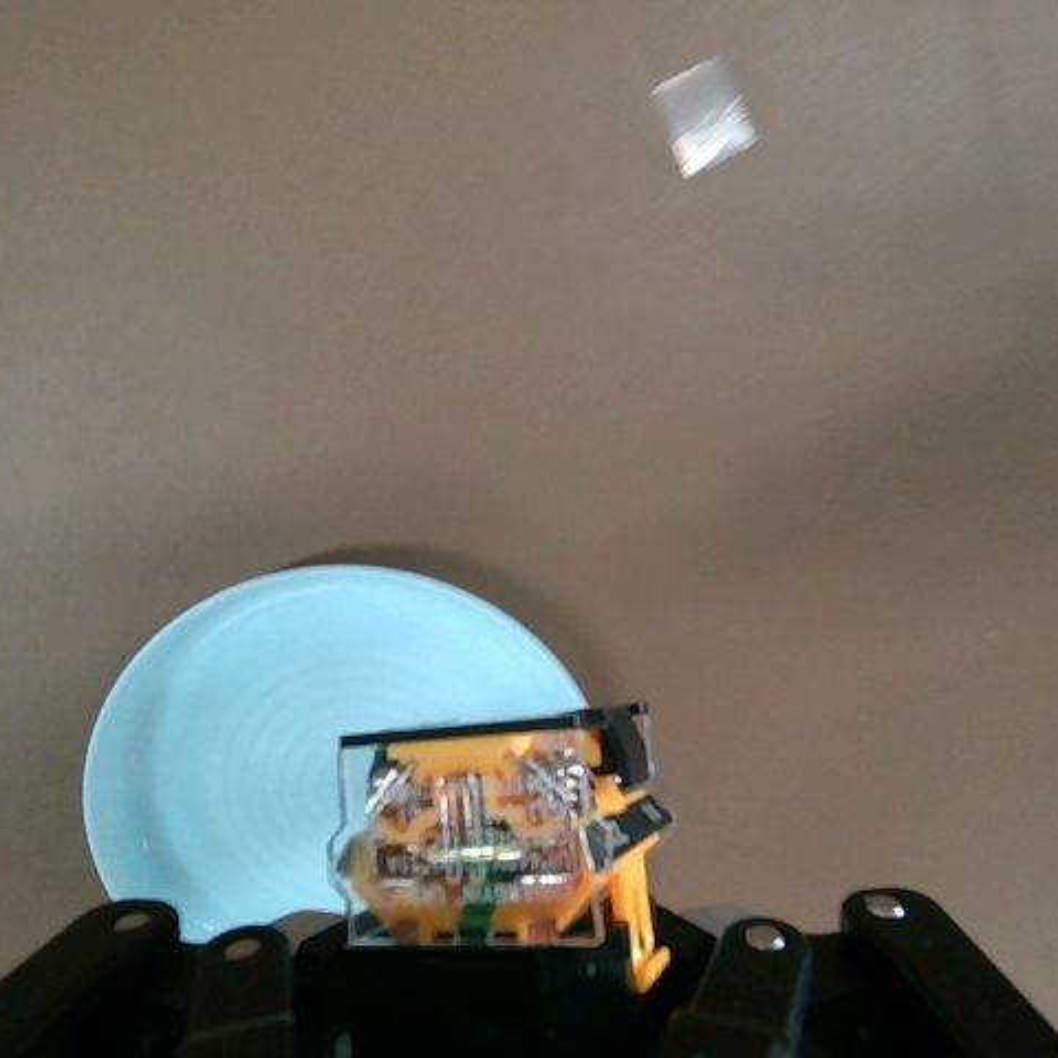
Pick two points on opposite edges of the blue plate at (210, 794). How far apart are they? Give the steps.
Physical span ≈ 16.9 cm
Opposite edges: (105, 889), (463, 592)
Span in pixels = sqrt((463 - 105)^2 + (889 - 592)^2) = 465 px
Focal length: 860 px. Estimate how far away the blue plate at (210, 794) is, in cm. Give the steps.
Depth = focal length * physical span / span in pixels = 860 * 16.9 / 465 = 31.3 cm
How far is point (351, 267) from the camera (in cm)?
28.0
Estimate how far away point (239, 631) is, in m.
0.299
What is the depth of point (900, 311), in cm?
29.8
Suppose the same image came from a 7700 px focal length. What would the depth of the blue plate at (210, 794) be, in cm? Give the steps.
Depth = focal length * physical span / span in pixels = 7700 * 16.9 / 465 = 279.8 cm
